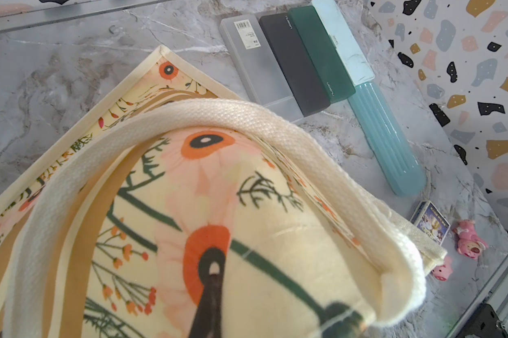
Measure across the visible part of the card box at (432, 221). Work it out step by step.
Physical size ≈ 7.3 cm
Opposite edges: (417, 209), (446, 232)
Size in the image = √((446 - 417)² + (232 - 209)²) = 37 px
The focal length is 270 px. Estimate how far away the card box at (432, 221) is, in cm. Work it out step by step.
Distance = focal length × physical size / size in the image = 270 × 7.3 / 37 = 53.3 cm
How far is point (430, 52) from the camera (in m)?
0.646
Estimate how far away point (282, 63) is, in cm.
49.6
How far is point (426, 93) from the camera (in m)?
0.684
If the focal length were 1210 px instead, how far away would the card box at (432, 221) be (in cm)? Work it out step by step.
Distance = focal length × physical size / size in the image = 1210 × 7.3 / 37 = 238.7 cm
